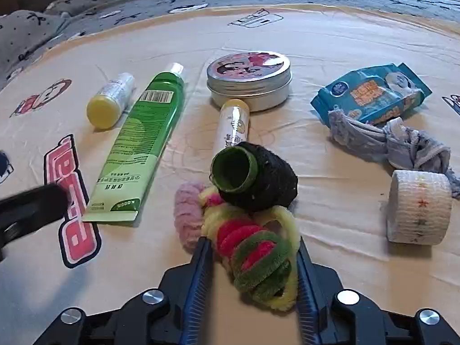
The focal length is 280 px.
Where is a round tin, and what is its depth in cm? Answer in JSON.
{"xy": [248, 75], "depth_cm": 19.5}
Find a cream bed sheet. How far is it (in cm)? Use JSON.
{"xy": [357, 268], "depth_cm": 11.4}
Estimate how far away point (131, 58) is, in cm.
35.2
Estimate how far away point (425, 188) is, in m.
0.101
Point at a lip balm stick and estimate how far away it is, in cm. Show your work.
Pixel: (233, 125)
Opposite edges: (217, 127), (248, 133)
Span in pixels = √((248 - 217)² + (133 - 127)²) = 32 px
Real span ≈ 2.0 cm
Distance from the camera = focal length × real span / span in pixels = 280 × 2.0 / 32 = 17.5 cm
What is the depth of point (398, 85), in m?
0.182
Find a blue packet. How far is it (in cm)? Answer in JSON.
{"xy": [373, 93], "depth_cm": 17.8}
